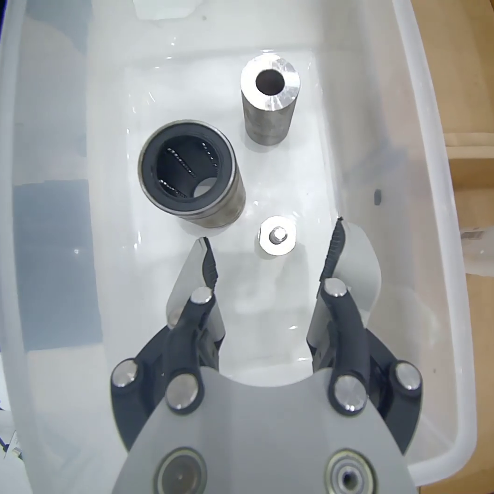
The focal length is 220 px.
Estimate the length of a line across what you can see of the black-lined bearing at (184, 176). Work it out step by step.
Actual size ≈ 5.0 cm
Edges: (141, 188), (235, 164)
Size in pixels = √((235 - 141)² + (188 - 164)²) = 97 px
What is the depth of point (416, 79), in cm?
9.5
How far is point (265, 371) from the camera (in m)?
0.18
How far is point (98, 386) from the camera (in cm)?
17.4
